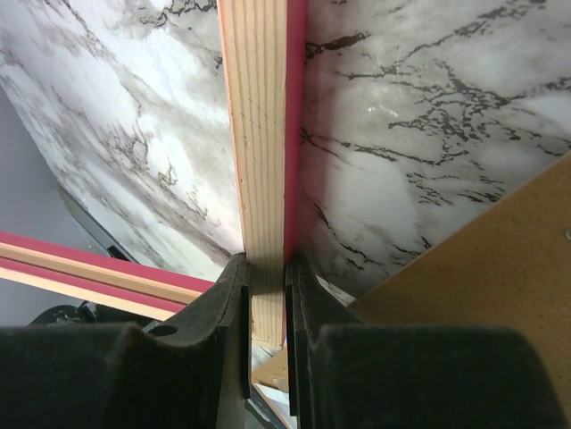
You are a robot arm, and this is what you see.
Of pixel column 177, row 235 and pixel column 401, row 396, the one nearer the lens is pixel column 401, row 396.
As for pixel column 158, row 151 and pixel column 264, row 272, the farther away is pixel column 158, row 151.
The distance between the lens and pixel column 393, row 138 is 0.088 metres.
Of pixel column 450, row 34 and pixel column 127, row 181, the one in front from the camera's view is pixel column 450, row 34.
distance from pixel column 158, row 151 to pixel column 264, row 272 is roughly 0.106 metres
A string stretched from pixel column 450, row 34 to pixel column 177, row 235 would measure 0.229 metres.
